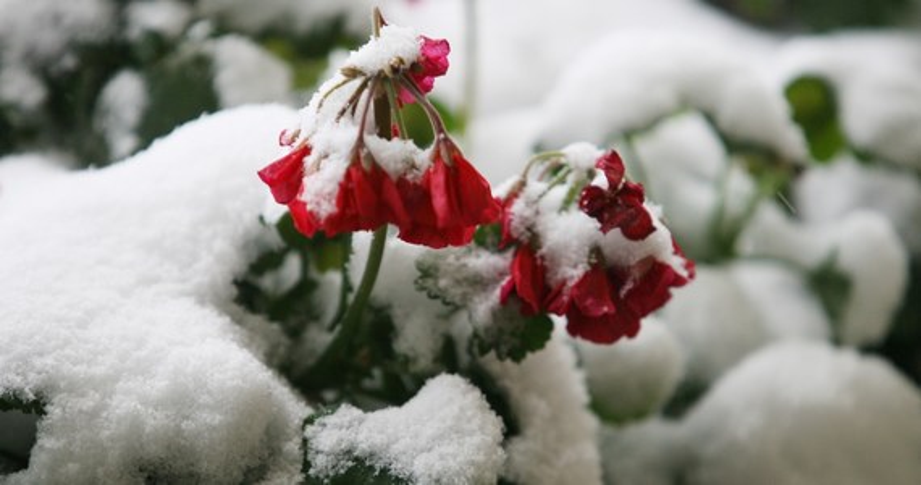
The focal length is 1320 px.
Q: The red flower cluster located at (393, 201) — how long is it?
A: 7 centimeters.
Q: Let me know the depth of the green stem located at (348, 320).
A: 49 centimeters.
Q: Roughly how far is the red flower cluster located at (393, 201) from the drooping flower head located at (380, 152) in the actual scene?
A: 2 centimeters.
